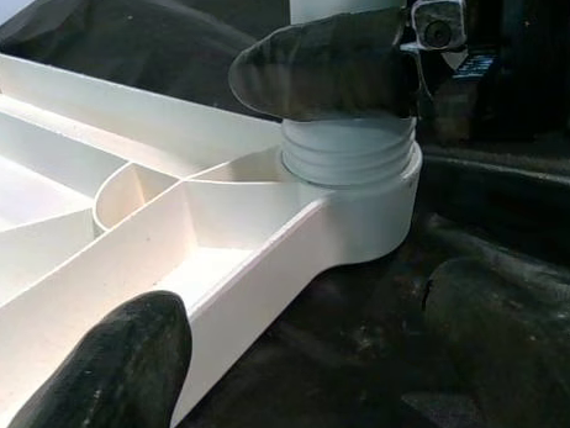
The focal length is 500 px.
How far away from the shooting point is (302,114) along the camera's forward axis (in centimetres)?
16.5

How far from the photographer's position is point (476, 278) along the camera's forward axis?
8.8 cm

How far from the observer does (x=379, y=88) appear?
143 mm

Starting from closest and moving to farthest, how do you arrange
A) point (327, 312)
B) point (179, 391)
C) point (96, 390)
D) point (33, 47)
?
1. point (96, 390)
2. point (179, 391)
3. point (327, 312)
4. point (33, 47)

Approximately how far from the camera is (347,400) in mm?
143

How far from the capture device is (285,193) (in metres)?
0.185

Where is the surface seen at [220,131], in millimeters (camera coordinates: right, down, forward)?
(-29, -37, 229)

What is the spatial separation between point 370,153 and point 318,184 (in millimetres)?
22

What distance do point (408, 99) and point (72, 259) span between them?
0.111m

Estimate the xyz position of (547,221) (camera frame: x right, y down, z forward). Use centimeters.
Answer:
(10.1, 0.3, 19.9)

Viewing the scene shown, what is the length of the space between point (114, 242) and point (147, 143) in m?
0.111

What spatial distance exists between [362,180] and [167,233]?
0.072 m

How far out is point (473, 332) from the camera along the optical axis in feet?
0.281

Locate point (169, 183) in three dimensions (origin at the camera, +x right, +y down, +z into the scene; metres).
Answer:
(-0.044, -0.012, 0.194)

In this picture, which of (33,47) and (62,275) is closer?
(62,275)

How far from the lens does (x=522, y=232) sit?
0.643ft

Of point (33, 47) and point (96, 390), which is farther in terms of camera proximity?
point (33, 47)

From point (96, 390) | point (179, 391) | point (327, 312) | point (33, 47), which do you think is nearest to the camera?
point (96, 390)

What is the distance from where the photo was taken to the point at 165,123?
25.0 cm

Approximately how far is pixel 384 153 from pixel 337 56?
0.040 metres

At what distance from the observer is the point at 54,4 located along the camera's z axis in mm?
436

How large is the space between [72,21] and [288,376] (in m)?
0.367

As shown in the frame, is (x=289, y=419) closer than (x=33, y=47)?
Yes
